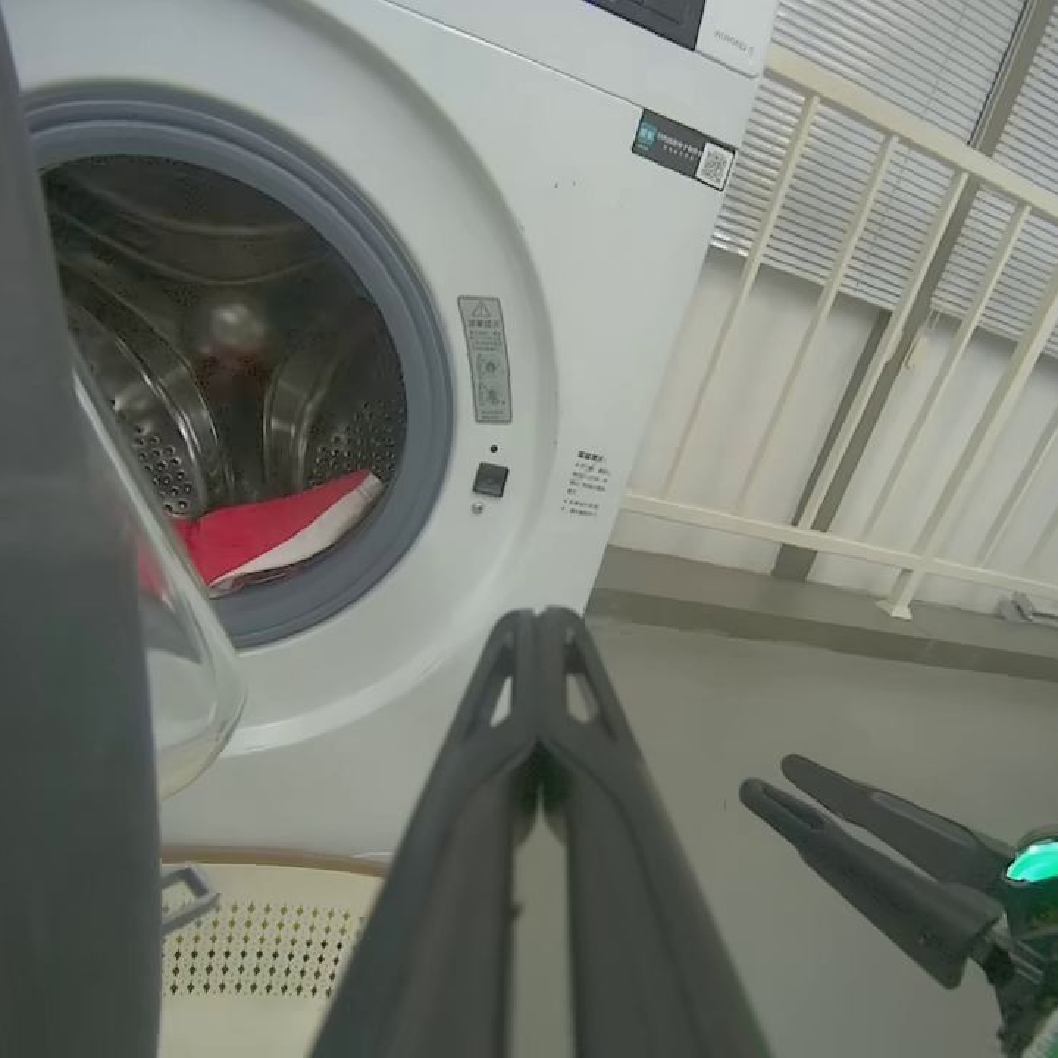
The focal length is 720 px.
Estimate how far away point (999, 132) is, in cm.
150.8
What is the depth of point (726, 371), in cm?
148.7
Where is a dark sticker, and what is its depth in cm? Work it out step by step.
Position in the image: (682, 147)
Edge pixels: (637, 130), (729, 170)
Size in the image = √((729 − 637)² + (170 − 130)²) = 100 px
Actual size ≈ 6.2 cm
Depth = focal length × actual size / size in the image = 720 × 6.2 / 100 = 44.6 cm
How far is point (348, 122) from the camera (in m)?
0.383
